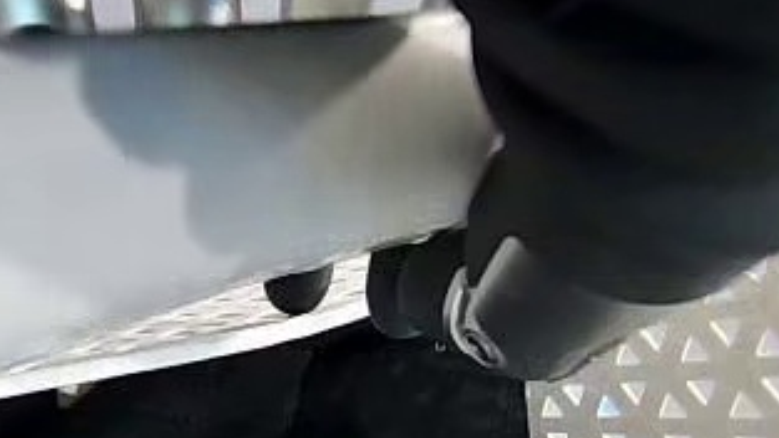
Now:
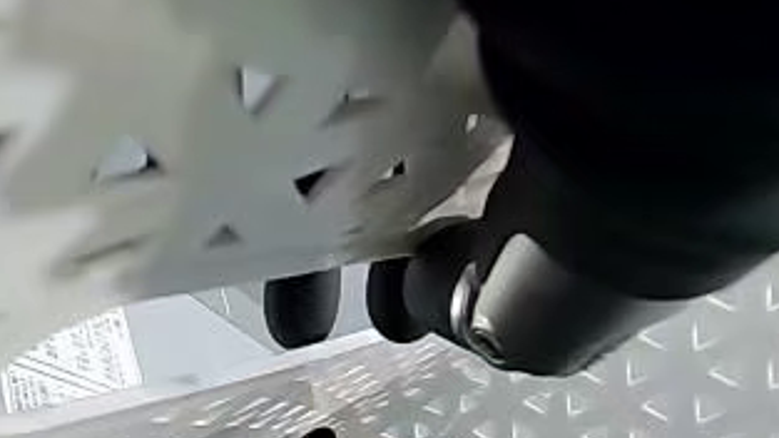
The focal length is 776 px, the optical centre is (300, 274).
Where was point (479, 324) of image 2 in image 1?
on the gripper
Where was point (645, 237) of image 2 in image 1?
on the gripper
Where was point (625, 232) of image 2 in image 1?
on the gripper
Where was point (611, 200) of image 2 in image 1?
on the gripper
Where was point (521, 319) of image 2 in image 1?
on the gripper
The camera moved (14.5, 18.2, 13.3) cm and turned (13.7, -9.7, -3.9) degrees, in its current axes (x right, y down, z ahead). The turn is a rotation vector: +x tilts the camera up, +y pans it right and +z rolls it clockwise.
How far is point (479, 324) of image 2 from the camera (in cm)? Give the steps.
Same point in image 1: it moves with the camera, so can't triangulate
Depth: about 10.5 cm
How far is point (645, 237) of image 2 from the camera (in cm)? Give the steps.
Same point in image 1: it moves with the camera, so can't triangulate
Depth: about 6.7 cm
